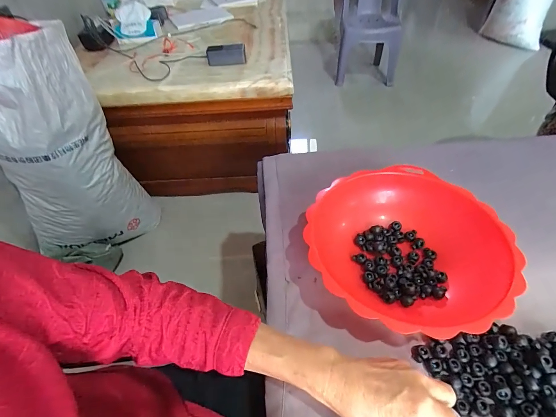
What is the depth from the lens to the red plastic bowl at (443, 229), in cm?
38.8
